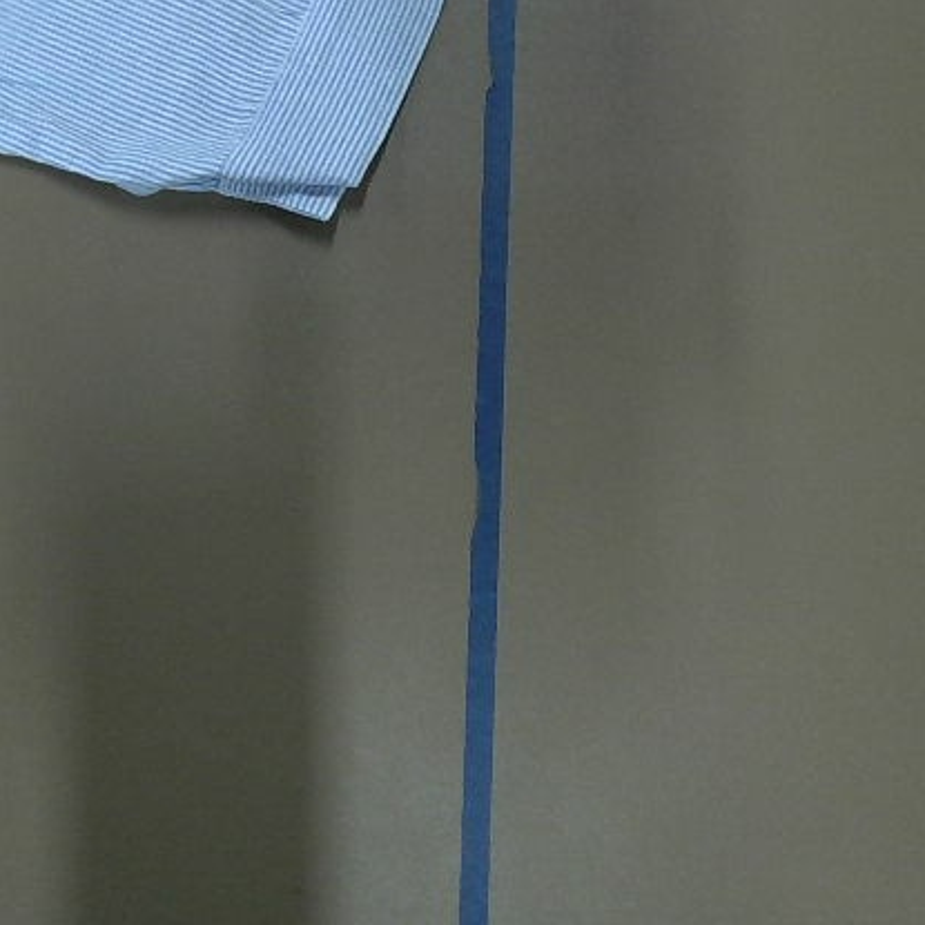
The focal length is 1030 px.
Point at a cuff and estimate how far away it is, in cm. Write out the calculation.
Position in the image: (308, 145)
Opposite edges: (289, 61), (394, 114)
Size in the image = √((394 - 289)² + (114 - 61)²) = 118 px
Actual size ≈ 4.3 cm
Distance = focal length · actual size / size in the image = 1030 · 4.3 / 118 = 37.5 cm
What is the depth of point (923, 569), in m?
0.361
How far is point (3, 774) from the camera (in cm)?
36.4
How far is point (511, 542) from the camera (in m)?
0.364
